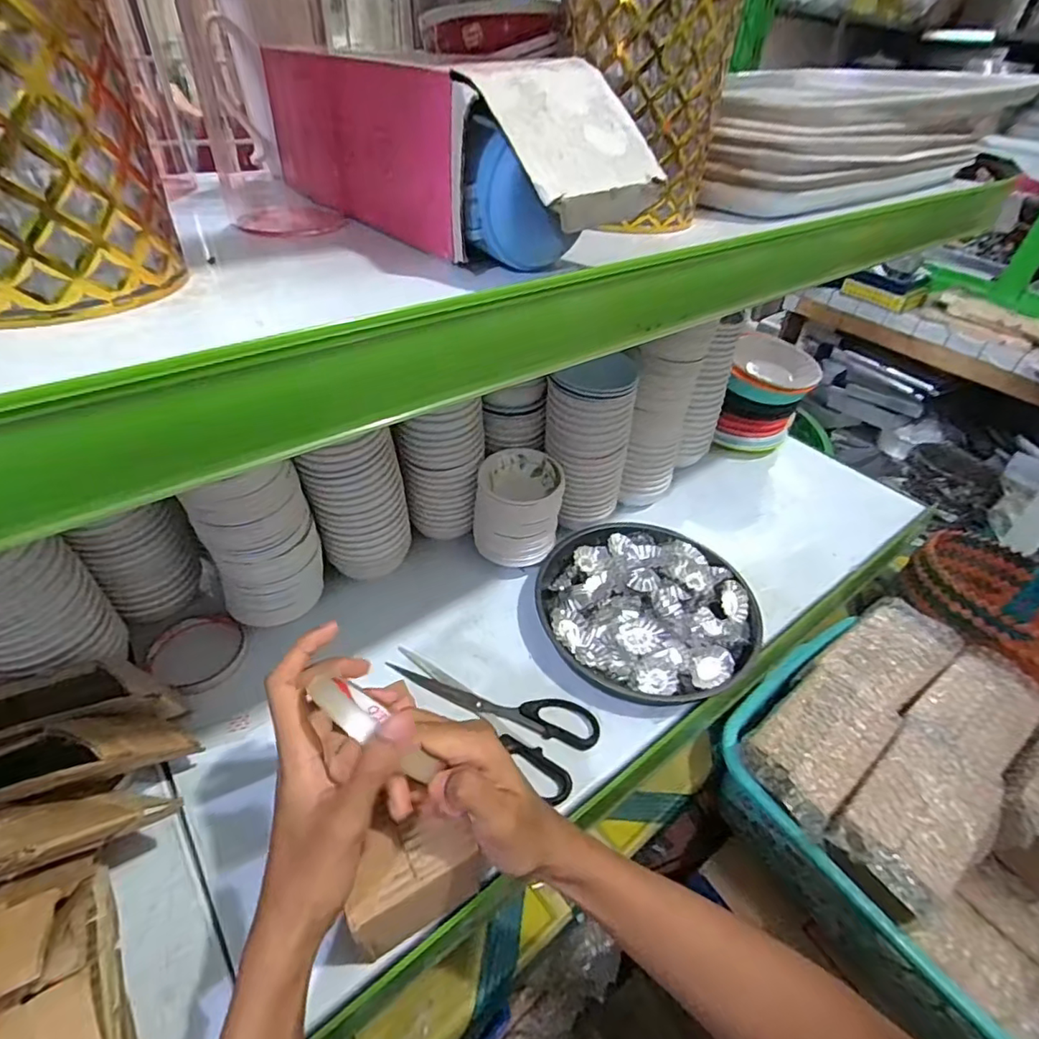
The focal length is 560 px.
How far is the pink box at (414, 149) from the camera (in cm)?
29.7
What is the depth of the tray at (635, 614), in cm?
55.8
